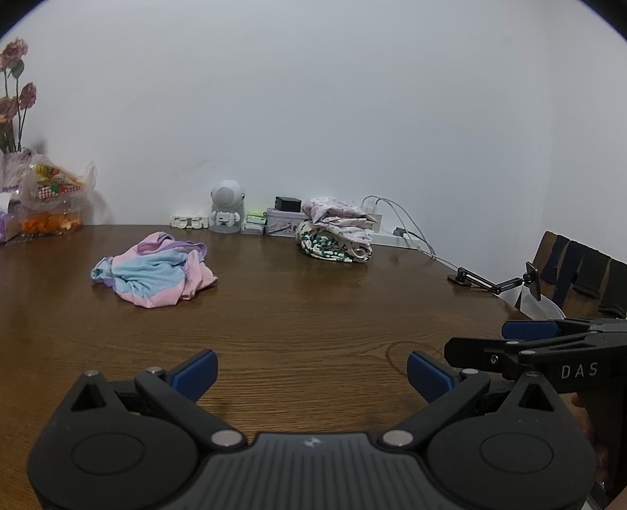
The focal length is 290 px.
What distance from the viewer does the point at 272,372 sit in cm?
24.6

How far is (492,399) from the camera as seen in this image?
0.079 m

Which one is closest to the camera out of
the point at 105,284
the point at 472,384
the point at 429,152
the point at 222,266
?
the point at 472,384

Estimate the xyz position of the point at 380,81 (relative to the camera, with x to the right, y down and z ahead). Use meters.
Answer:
(0.194, -0.591, 0.682)

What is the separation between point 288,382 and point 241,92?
72.2 centimetres

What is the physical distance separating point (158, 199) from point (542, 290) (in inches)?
47.66

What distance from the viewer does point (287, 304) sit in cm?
38.0

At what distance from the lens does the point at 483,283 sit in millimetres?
577

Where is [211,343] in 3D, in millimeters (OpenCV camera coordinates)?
(-100, 58, 270)

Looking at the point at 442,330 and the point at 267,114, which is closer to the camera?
the point at 442,330

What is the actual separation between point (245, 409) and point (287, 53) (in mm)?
825

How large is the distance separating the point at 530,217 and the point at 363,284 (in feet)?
3.373

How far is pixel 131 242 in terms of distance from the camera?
533 mm

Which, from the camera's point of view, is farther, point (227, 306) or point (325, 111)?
point (325, 111)

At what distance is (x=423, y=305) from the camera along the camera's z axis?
441mm

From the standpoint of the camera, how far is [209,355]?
0.435 ft

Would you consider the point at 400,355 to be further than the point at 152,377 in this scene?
Yes

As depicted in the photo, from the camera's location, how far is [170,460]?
48 mm

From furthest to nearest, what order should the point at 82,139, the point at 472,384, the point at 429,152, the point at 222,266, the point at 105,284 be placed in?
the point at 429,152 → the point at 82,139 → the point at 222,266 → the point at 105,284 → the point at 472,384

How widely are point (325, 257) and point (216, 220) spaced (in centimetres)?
31.0

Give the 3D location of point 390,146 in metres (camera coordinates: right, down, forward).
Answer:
(0.225, -0.402, 0.767)

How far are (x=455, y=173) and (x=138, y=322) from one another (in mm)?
963

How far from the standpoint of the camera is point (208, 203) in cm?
72.2
